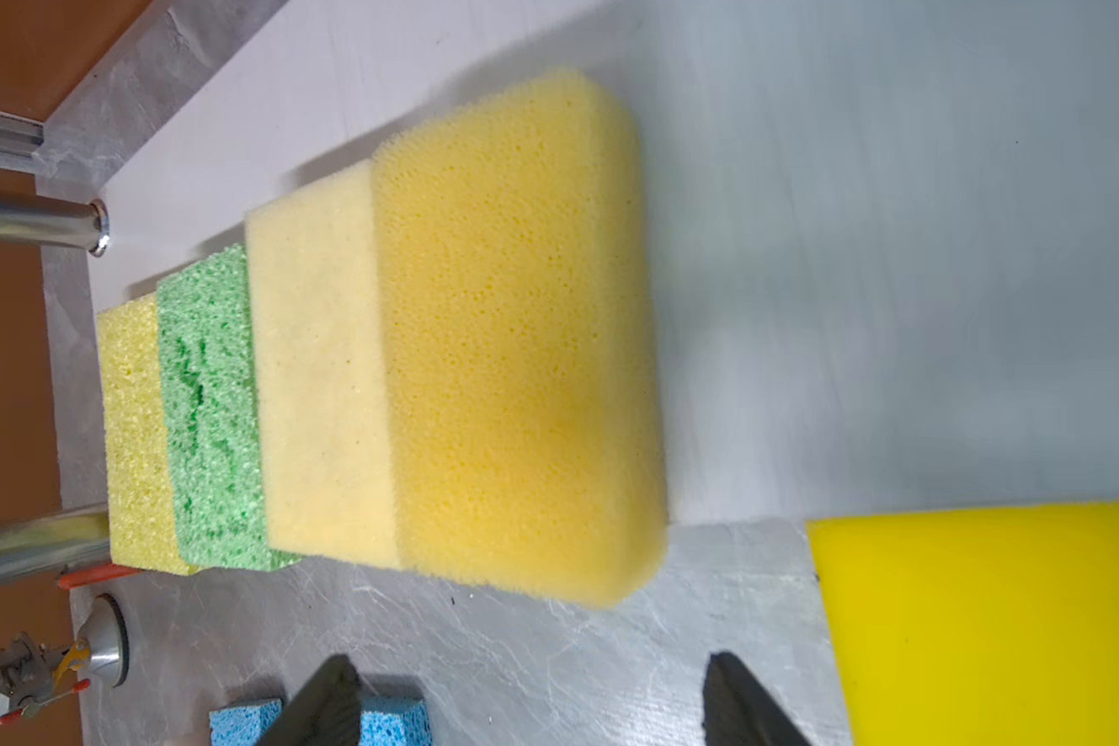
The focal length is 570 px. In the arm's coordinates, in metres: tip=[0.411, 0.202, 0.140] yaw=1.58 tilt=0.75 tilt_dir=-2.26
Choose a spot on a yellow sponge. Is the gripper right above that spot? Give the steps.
Yellow sponge: at (130, 351)
Where the gripper would land: (619, 603)
Gap right in the image: about -0.262 m
Gap up in the image: about 0.052 m
Image right, in the arm's axes = (cos(yaw), sin(yaw)) = (cos(1.58), sin(1.58)) = (-0.009, 1.000)
Image up, in the arm's axes = (-sin(yaw), cos(yaw)) = (-1.000, -0.009)
Move = gap right * image right + gap up * image up = -0.262 * (-0.009, 1.000) + 0.052 * (-1.000, -0.009) = (-0.050, -0.262) m
New position = tip + move = (0.411, 0.202) + (-0.050, -0.262) = (0.361, -0.060) m
Length of the move = sqrt((-0.050)^2 + (-0.262)^2) = 0.267 m
Lined up (within 0.02 m)? 0.267 >= 0.02, so no
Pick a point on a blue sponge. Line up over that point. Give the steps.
Blue sponge: at (242, 720)
Where the gripper would land: (619, 603)
Gap right in the image: about -0.290 m
Gap up in the image: about -0.160 m
Image right, in the arm's axes = (cos(yaw), sin(yaw)) = (cos(1.58), sin(1.58)) = (-0.009, 1.000)
Image up, in the arm's axes = (-sin(yaw), cos(yaw)) = (-1.000, -0.009)
Move = gap right * image right + gap up * image up = -0.290 * (-0.009, 1.000) + (-0.160) * (-1.000, -0.009) = (0.163, -0.289) m
New position = tip + move = (0.411, 0.202) + (0.163, -0.289) = (0.574, -0.087) m
Length of the move = sqrt(0.163^2 + (-0.289)^2) = 0.332 m
Already lined up (within 0.02 m)? 0.332 >= 0.02, so no
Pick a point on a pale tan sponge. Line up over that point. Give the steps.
Pale tan sponge: at (309, 236)
Where the gripper would land: (619, 603)
Gap right in the image: about -0.109 m
Gap up in the image: about 0.087 m
Image right, in the arm's axes = (cos(yaw), sin(yaw)) = (cos(1.58), sin(1.58)) = (-0.009, 1.000)
Image up, in the arm's axes = (-sin(yaw), cos(yaw)) = (-1.000, -0.009)
Move = gap right * image right + gap up * image up = -0.109 * (-0.009, 1.000) + 0.087 * (-1.000, -0.009) = (-0.086, -0.110) m
New position = tip + move = (0.411, 0.202) + (-0.086, -0.110) = (0.325, 0.092) m
Length of the move = sqrt((-0.086)^2 + (-0.110)^2) = 0.140 m
Already lined up (within 0.02 m)? 0.140 >= 0.02, so no
